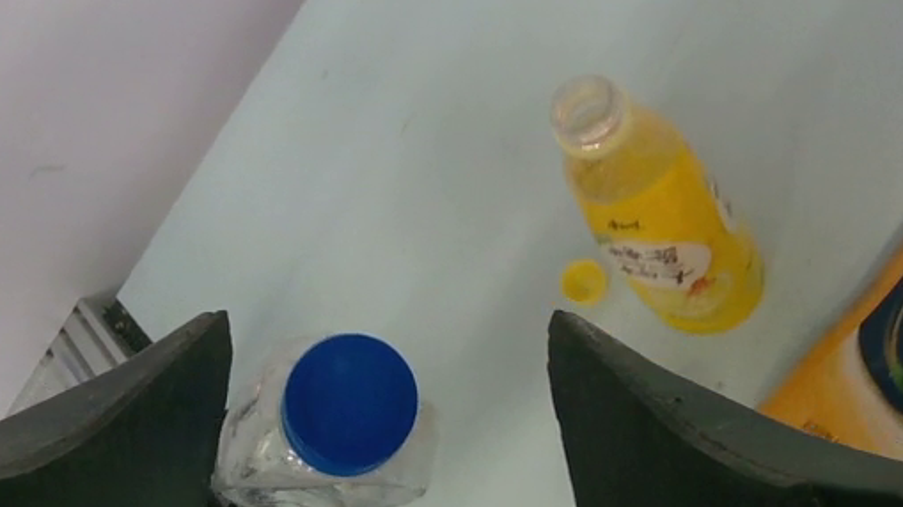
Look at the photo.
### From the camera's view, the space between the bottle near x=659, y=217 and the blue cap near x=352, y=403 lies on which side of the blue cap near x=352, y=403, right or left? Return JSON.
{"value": "right"}

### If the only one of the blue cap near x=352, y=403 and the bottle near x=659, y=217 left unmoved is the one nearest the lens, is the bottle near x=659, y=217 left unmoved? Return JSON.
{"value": "no"}

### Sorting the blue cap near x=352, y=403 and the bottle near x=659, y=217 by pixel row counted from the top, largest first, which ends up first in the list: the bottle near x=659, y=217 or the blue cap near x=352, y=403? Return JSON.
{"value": "the blue cap"}

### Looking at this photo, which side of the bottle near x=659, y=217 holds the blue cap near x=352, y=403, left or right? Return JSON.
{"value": "left"}

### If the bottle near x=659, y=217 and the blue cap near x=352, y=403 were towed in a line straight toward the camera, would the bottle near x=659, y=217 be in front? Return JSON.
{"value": "no"}

